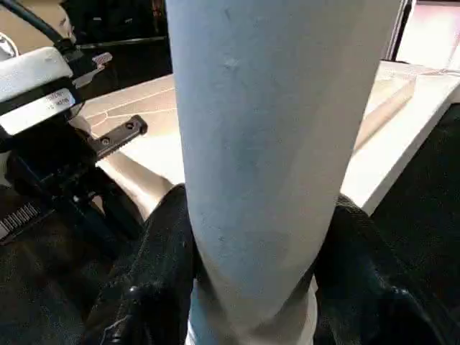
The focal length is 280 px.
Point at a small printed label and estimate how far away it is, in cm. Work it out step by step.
Pixel: (44, 108)
Opposite edges: (32, 101), (41, 121)
Apparent size = √((41 − 32)² + (121 − 101)²) = 22 px
True size ≈ 1.3 cm
Depth = focal length × true size / apparent size = 280 × 1.3 / 22 = 16.5 cm
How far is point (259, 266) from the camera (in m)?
0.068
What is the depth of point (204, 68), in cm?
5.0
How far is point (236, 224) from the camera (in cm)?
6.2
